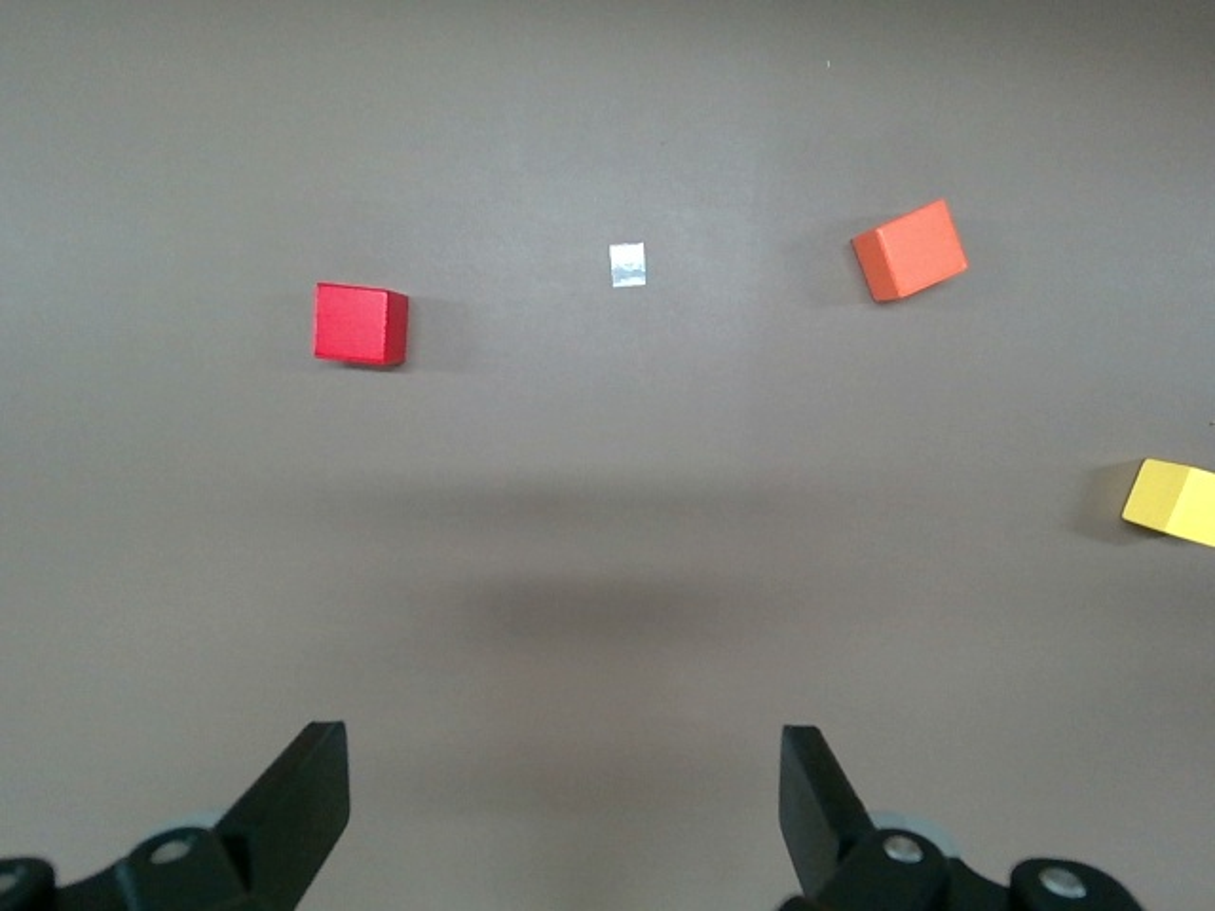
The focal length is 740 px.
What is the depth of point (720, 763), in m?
0.590
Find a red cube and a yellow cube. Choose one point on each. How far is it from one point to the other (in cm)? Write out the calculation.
Red cube: pixel (359, 323), depth ≈ 48.6 cm
Yellow cube: pixel (1170, 501), depth ≈ 52.4 cm
Difference across the image ≈ 58.1 cm
Depth difference = 52.4 - 48.6 = 3.8 cm
Total distance = √(difference across the image² + depth difference²) = √(58.1² + 3.8²) = 58.2 cm
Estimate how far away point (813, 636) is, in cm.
57.4
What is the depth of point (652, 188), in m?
0.520
